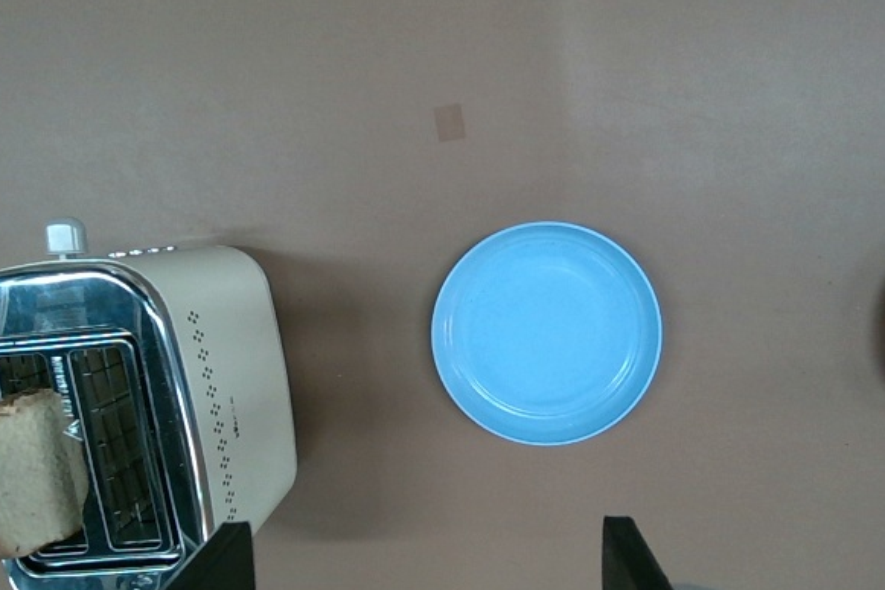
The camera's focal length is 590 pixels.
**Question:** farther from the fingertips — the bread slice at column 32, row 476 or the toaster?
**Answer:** bread slice

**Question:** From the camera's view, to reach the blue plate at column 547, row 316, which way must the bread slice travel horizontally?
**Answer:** right

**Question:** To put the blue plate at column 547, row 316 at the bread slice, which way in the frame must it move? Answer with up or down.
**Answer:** down

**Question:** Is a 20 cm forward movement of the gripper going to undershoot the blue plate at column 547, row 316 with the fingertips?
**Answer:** yes

